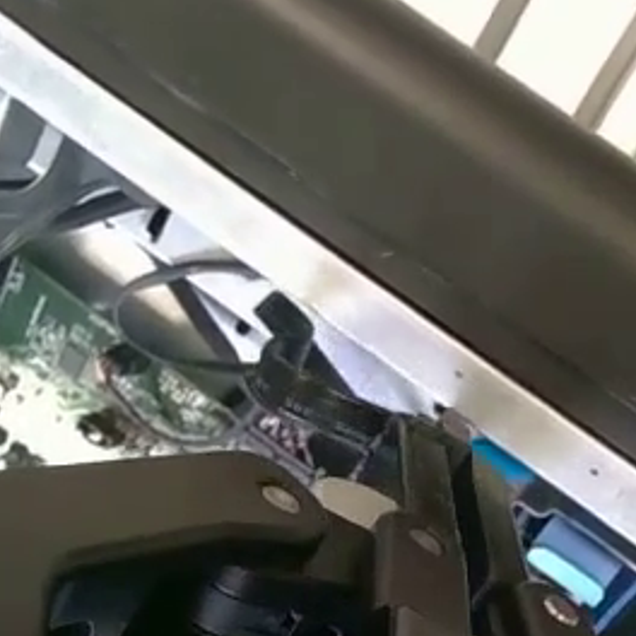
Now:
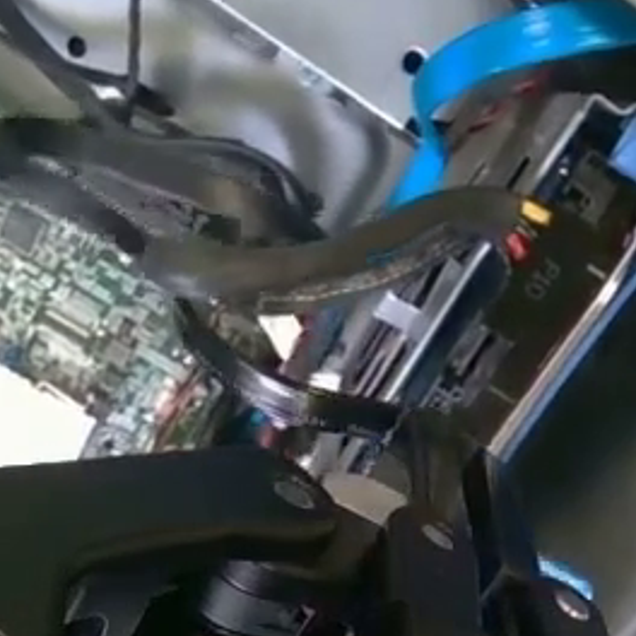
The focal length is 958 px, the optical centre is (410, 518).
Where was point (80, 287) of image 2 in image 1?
hidden
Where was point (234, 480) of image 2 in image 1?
on the gripper
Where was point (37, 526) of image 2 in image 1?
on the gripper
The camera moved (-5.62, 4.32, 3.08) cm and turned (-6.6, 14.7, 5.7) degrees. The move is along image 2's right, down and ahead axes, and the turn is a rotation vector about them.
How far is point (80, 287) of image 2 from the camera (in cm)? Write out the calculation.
In image 1: hidden, so can't triangulate
Estimated depth ≈ 29.8 cm
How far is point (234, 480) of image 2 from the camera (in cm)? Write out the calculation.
In image 1: it moves with the camera, so can't triangulate
Estimated depth ≈ 11.1 cm
